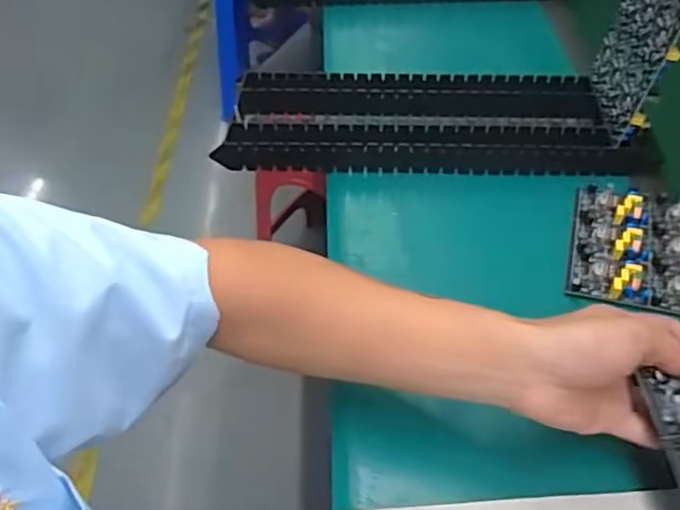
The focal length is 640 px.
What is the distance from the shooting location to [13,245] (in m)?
0.307

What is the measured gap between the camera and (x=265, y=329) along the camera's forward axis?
41.2 cm

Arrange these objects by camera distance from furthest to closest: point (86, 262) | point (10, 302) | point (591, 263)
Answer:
point (591, 263) > point (86, 262) > point (10, 302)

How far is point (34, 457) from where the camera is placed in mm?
317

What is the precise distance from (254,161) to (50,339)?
1.197 ft

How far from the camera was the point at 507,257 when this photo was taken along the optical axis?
621 millimetres

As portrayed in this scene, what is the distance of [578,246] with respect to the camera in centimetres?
54.9

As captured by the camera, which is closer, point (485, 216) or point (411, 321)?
point (411, 321)

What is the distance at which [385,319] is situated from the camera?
0.399m

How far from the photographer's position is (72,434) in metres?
0.345

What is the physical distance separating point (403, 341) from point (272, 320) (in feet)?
0.281

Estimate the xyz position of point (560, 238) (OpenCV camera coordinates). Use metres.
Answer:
(0.212, -0.015, 0.605)

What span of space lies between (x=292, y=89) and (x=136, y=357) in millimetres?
410

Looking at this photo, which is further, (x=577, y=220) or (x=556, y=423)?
(x=577, y=220)

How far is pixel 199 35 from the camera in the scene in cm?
249.3

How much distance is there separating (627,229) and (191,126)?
184.7 cm

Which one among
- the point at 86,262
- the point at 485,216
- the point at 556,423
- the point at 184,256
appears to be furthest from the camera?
the point at 485,216

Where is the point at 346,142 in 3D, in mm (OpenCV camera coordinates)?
(8, -108, 640)

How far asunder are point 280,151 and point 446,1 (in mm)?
409

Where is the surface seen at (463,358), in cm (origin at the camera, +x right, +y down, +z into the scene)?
(7.5, 6.3, 37.6)

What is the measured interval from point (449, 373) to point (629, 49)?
41.6 cm

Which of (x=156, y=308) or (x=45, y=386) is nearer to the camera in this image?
(x=45, y=386)

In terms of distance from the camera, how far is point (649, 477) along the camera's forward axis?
39.7 cm
